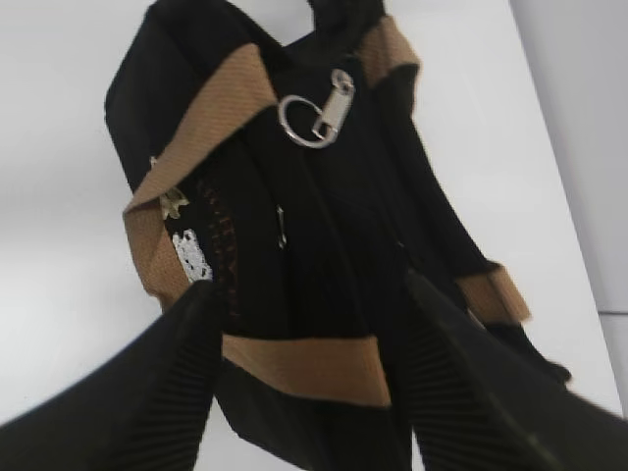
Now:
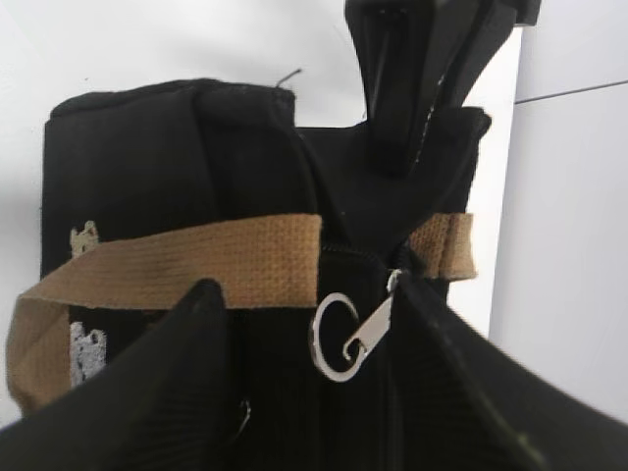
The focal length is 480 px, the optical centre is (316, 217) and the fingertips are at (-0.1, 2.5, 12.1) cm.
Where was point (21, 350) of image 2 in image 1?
[147, 266]
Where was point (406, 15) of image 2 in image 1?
out of view
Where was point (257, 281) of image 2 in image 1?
[235, 105]
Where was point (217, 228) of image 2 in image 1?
[203, 90]
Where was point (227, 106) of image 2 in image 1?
[171, 2]
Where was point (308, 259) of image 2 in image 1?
[257, 73]
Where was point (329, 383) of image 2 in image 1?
[308, 149]
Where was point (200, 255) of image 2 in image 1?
[202, 114]
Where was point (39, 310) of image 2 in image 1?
[143, 226]
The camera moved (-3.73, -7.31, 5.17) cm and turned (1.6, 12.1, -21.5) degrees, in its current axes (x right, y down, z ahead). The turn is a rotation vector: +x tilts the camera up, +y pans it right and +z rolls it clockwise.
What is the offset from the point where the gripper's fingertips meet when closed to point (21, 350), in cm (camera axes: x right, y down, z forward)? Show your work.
In image 1: (147, 266)
Lens distortion: small
Without the rotation = (147, 266) rotated by (-1.6, -12.1, 21.5) degrees = (14, 192)
Shift in y = 192 - 350 = -158 px
Pixels from centre = 192 - 217 = -25 px
Depth = (focal length * move down - pixels from centre * move ahead) / shift = (480 * (-7.31) - (-25) * 5.17) / (-158) = (-3508.8 - (-129.25)) / (-158) = -3379.55 / (-158) = 21.4 cm
Right of the camera ~ -13.0 cm
Down from the camera ~ 5.9 cm
Offset = (right, down, depth) - fingertips = (-13.0, 5.9, 21.4) - (-0.1, 2.5, 12.1) = (-12.9, 3.4, 9.3) cm
Would closing now pinch that exact spot? no
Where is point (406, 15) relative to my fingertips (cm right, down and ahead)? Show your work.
In image 1: out of view, so can't triangulate
Estimated depth ~ 16.9 cm
Right of the camera = (x - centre x) * depth / focal length = (406 - 316) * 16.9 / 480 = 3.2 cm
Down from the camera = (y - centre y) * depth / focal length = (15 - 217) * 16.9 / 480 = -7.1 cm
Offset = (right, down, depth) - fingertips = (3.2, -7.1, 16.9) - (-0.1, 2.5, 12.1) = (3.3, -9.6, 4.8) cm
Would closing now pinch that exact spot? no
